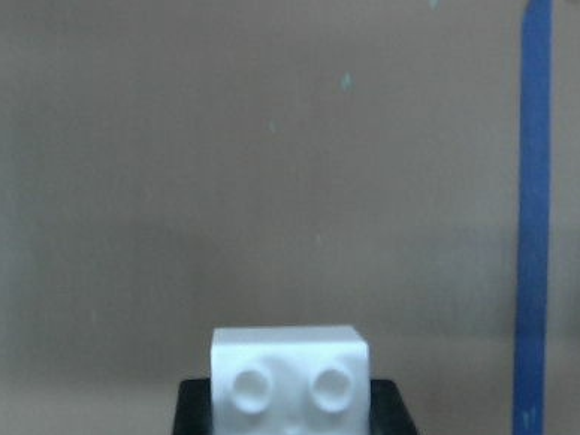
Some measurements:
<question>Depth to pixel <529, 298>, please.</question>
<answer>about 24.2cm</answer>
<question>Report the point-to-point distance between pixel <207, 293> and pixel <63, 414>.</question>
<answer>about 6.4cm</answer>
<question>Could you estimate how far pixel <492, 112> is from the camera?</question>
<answer>about 23.8cm</answer>
<question>What's the distance between pixel <144, 0> and pixel <520, 332>?</question>
<answer>about 17.0cm</answer>
